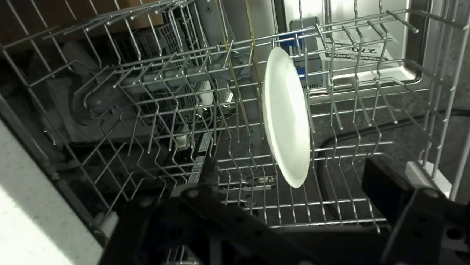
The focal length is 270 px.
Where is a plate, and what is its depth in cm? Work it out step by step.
Position in the image: (286, 118)
Endpoints: (277, 47), (294, 187)
Size in the image = sqrt((294 - 277)^2 + (187 - 47)^2) = 141 px
True size ≈ 18.0 cm
Depth = focal length * true size / size in the image = 270 * 18.0 / 141 = 34.5 cm
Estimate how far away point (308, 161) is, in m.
0.395
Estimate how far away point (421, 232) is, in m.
0.086
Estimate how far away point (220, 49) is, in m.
0.401
